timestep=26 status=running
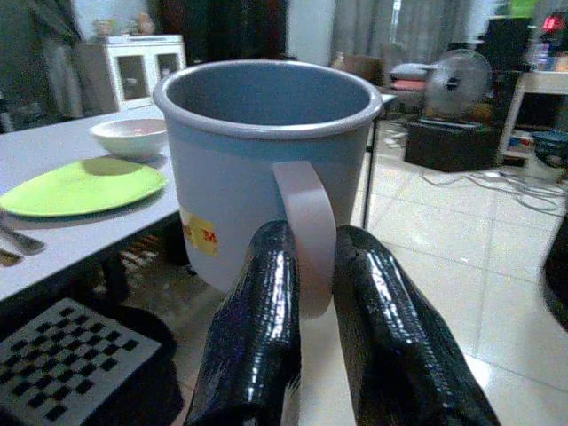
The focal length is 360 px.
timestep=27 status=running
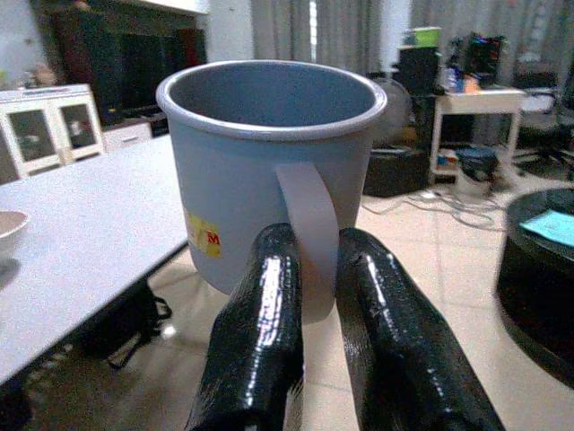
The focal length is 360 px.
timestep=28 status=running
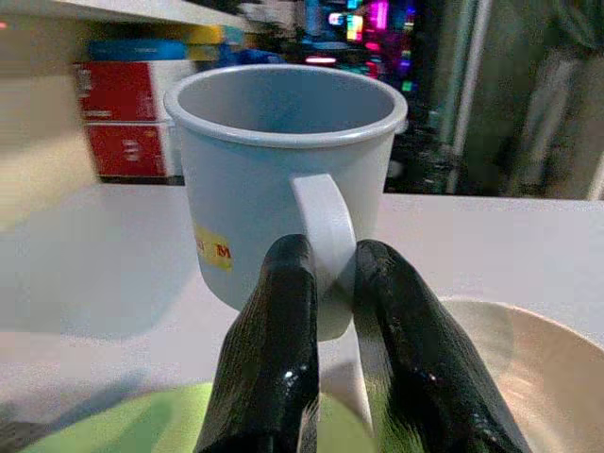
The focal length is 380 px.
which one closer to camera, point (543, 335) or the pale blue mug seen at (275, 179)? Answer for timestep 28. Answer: The pale blue mug seen at (275, 179) is in front.
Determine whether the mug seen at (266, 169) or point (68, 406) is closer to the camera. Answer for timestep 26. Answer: The mug seen at (266, 169) is closer.
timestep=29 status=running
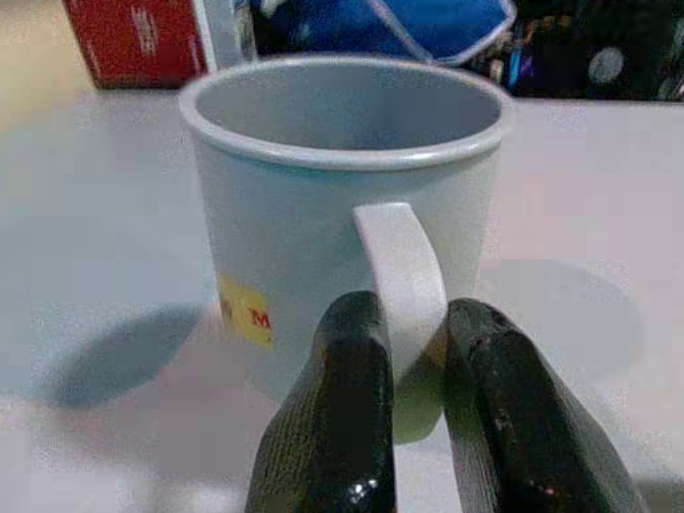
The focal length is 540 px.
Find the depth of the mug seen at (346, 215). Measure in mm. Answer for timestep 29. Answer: 112 mm from the camera.
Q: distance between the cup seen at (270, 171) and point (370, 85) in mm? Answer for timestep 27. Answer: That's roughly 58 mm.
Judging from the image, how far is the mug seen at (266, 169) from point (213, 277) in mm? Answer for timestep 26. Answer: 58 mm
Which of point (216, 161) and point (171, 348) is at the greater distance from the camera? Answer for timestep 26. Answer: My answer is point (171, 348).
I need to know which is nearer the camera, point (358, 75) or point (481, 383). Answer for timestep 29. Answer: Point (481, 383).
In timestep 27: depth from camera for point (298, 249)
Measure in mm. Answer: About 87 mm.
